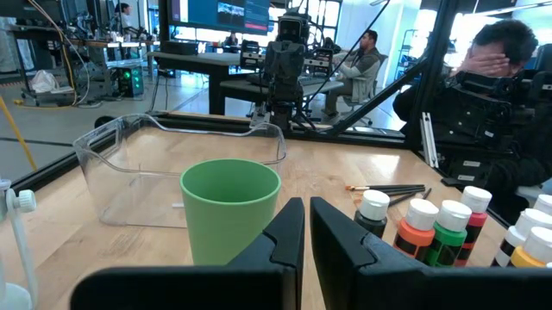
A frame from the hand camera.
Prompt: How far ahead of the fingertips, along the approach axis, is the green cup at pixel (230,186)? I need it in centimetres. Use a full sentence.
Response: Looking down the gripper's axis, the fingertips are behind the green cup at pixel (230,186) by 15.3 cm.

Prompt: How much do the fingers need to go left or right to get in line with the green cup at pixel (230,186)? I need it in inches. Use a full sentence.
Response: The side-to-side move that centers the gripper on the green cup at pixel (230,186) is 2.3 in left.

